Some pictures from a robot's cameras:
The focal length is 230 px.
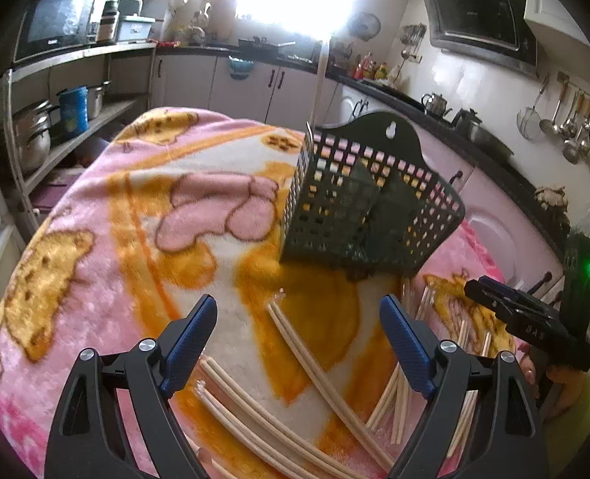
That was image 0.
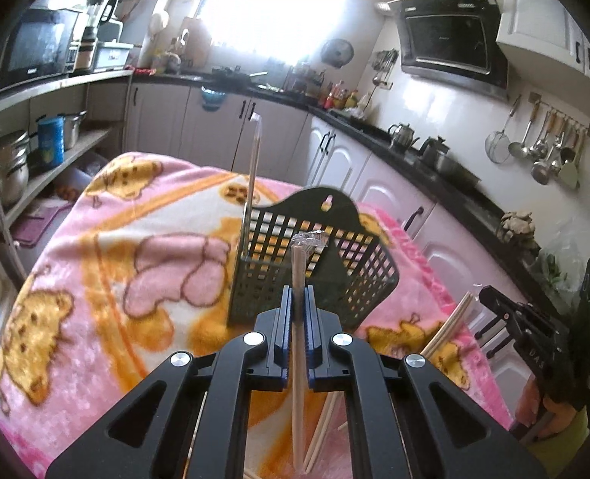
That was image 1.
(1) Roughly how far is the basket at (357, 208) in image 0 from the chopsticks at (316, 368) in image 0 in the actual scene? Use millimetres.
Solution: 138 millimeters.
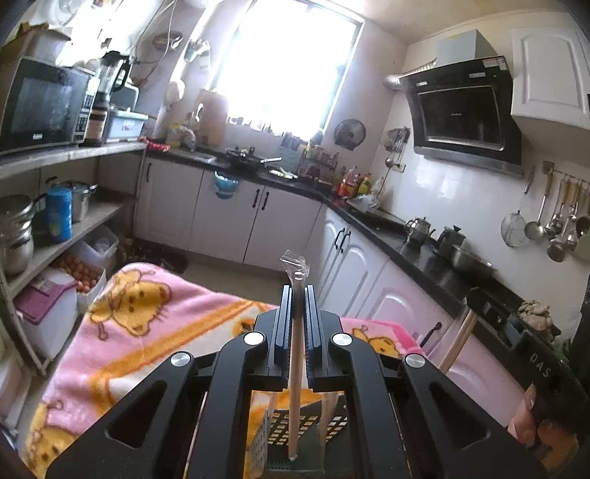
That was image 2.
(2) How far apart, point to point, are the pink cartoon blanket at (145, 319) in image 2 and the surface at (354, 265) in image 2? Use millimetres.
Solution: 940 millimeters.
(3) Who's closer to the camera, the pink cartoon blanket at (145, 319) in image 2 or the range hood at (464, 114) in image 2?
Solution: The pink cartoon blanket.
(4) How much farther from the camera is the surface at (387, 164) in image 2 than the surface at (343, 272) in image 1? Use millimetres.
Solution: 1601 millimeters.
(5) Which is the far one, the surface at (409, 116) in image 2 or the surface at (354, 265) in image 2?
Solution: The surface at (409, 116) in image 2.
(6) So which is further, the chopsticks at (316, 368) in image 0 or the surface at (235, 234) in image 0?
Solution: The surface at (235, 234) in image 0.
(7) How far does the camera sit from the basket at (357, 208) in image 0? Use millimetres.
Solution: 199 millimeters.
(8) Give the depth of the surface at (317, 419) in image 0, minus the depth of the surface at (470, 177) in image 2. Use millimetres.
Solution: -907 millimeters.
